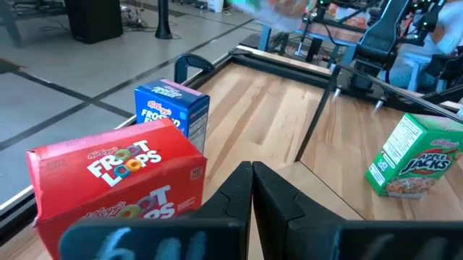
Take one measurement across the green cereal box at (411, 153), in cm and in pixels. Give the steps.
Actual size ≈ 8.4 cm
Edge pixels: (388, 138), (442, 174)
Size in the image = √((442 − 388)² + (174 − 138)²) = 65 px
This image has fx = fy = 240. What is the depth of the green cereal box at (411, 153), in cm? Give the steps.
Depth = focal length × actual size ÷ size in the image = 240 × 8.4 ÷ 65 = 31.0 cm
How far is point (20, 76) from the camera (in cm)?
218.1
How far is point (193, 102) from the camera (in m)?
0.25
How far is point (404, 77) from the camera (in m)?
1.76
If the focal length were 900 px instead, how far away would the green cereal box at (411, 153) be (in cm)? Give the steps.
Depth = focal length × actual size ÷ size in the image = 900 × 8.4 ÷ 65 = 116.3 cm
